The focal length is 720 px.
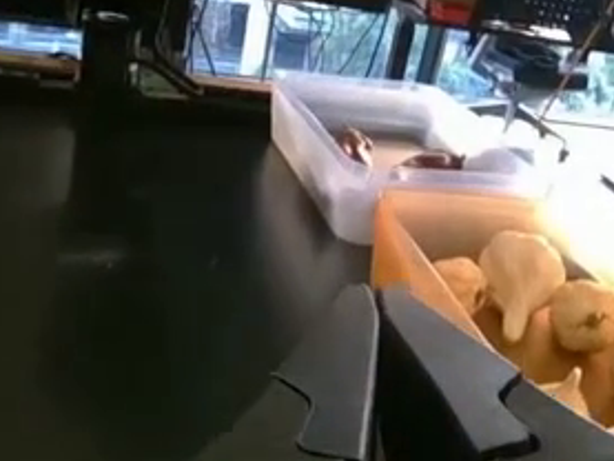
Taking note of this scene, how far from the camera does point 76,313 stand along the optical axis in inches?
16.15

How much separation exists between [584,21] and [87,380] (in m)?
2.60

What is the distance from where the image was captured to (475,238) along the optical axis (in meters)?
0.51

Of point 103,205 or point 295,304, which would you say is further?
point 103,205

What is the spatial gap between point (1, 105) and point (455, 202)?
1.481ft

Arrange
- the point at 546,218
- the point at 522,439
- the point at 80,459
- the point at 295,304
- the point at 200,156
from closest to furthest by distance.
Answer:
the point at 522,439, the point at 80,459, the point at 295,304, the point at 546,218, the point at 200,156

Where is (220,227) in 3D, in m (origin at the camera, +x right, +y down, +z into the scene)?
(-0.064, -0.003, 0.537)

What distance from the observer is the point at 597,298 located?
44.9 centimetres

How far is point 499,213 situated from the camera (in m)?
0.51

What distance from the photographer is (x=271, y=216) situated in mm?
574

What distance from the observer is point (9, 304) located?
15.95 inches

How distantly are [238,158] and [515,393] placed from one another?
2.015 ft

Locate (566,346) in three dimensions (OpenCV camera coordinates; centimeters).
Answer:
(16.3, 7.3, 45.5)

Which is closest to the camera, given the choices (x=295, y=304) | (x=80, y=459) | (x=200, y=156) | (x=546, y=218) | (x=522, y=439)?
(x=522, y=439)

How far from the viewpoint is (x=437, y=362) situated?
0.259ft

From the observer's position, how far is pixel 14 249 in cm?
45.9

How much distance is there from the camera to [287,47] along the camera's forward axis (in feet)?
11.56

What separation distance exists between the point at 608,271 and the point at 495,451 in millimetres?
495

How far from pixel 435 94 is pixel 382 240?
38.6 cm

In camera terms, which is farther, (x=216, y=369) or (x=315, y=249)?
(x=315, y=249)

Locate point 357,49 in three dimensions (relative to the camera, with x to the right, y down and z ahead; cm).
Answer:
(25.3, -89.0, 351.3)

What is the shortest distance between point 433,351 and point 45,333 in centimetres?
34.6

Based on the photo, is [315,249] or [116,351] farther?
[315,249]
